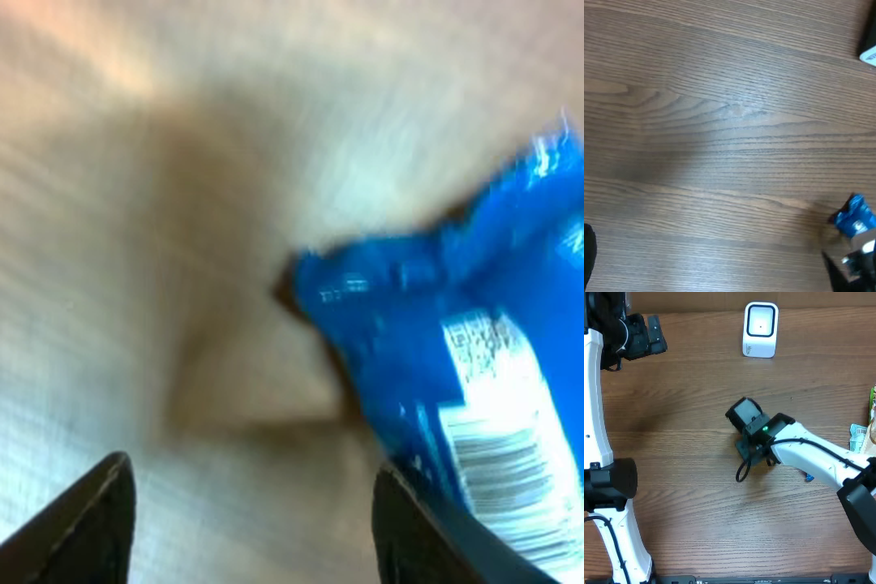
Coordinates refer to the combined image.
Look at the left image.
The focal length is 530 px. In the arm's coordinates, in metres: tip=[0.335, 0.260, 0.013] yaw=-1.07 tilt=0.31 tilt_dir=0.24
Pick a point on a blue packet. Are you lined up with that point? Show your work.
Blue packet: at (516, 373)
Spot straight below the gripper: (242, 436)
Gap right in the image ≈ 0.049 m
Gap up in the image ≈ 0.020 m
Image right, in the arm's axes = (cos(yaw), sin(yaw)) = (cos(-1.07), sin(-1.07)) = (0.480, -0.877)
Image up, in the arm's axes = (-sin(yaw), cos(yaw)) = (0.877, 0.480)
Move = gap right × image right + gap up × image up = 0.049 × (0.480, -0.877) + 0.020 × (0.877, 0.480) = (0.041, -0.033) m
Target = tip + move = (0.335, 0.260) + (0.041, -0.033) = (0.376, 0.227) m
Distance to move = √(0.041² + (-0.033)²) = 0.053 m
Lined up (within 0.02 m)? 0.053 ≥ 0.02, so no
